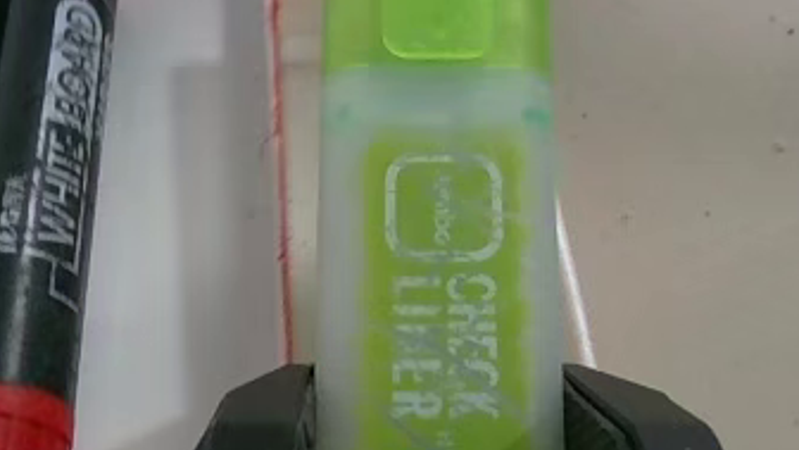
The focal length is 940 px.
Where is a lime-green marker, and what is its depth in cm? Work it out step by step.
Location: (441, 432)
Endpoints: (315, 355), (565, 339)
Apparent span = sqrt((565 - 315)^2 + (355 - 339)^2) = 251 px
True span ≈ 2.3 cm
Depth = focal length * true span / apparent span = 940 * 2.3 / 251 = 8.6 cm
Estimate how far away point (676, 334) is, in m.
0.134
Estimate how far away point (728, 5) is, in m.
0.168
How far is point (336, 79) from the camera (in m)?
0.094
